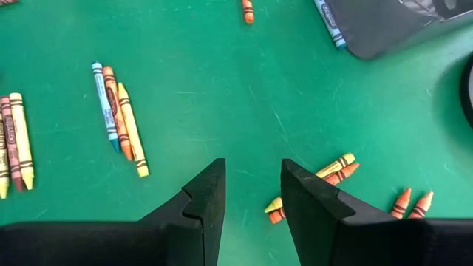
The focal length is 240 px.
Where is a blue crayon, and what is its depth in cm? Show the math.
Location: (96, 66)
Edge pixels: (96, 62), (115, 150)
Apparent span = √((115 - 96)² + (150 - 62)²) = 90 px
True span ≈ 8.8 cm
Distance = focal length · true span / apparent span = 240 · 8.8 / 90 = 23.5 cm
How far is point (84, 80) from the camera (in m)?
0.235
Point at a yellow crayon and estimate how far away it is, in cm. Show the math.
Location: (138, 154)
Edge pixels: (120, 82), (144, 176)
Apparent span = √((144 - 120)² + (176 - 82)²) = 97 px
True span ≈ 9.2 cm
Distance = focal length · true span / apparent span = 240 · 9.2 / 97 = 22.8 cm
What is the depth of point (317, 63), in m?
0.236
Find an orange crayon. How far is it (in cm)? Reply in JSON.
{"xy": [401, 204], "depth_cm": 20.6}
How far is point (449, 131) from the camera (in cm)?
22.3
